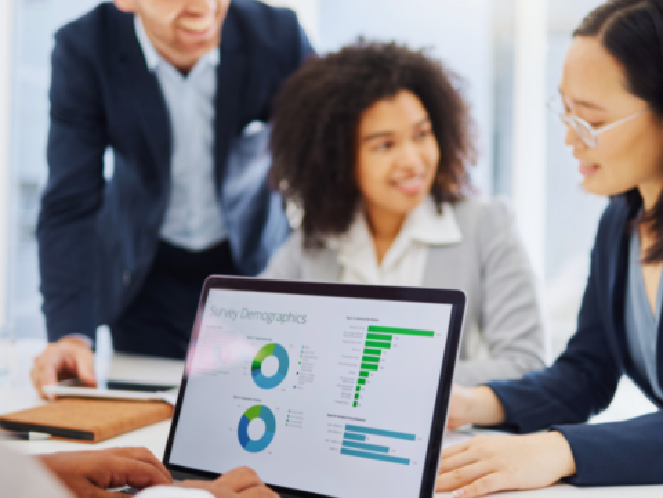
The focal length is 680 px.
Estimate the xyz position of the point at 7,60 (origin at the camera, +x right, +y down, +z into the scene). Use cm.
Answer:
(-183, -107, 386)

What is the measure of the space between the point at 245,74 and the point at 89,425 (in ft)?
3.90

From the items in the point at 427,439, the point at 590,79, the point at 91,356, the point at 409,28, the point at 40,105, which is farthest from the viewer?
the point at 40,105

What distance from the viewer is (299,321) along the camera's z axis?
852mm

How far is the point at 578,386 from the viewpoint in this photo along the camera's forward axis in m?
1.24

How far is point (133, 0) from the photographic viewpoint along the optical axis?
1763 millimetres

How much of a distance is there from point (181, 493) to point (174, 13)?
1.38m

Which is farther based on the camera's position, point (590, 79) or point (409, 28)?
point (409, 28)

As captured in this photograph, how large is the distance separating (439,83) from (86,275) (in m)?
1.09

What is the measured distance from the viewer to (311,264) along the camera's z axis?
1.80 meters

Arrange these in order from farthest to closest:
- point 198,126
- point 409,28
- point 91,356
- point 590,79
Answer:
1. point 409,28
2. point 198,126
3. point 91,356
4. point 590,79

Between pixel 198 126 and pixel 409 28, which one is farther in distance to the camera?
pixel 409 28

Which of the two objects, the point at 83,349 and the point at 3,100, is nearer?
the point at 83,349

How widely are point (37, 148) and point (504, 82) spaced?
268 cm

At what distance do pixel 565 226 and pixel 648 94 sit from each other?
232 centimetres

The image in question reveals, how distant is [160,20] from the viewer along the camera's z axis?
1718 mm

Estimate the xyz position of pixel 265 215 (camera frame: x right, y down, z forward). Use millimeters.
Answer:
(-202, -104, 2088)

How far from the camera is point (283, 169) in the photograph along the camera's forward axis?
1971 mm

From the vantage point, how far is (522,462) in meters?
0.84

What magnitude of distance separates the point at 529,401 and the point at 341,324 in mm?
517

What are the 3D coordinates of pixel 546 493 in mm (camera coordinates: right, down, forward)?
(263, 298, 823)

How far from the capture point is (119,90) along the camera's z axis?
1.88 meters

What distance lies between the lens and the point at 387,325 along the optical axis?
79 cm
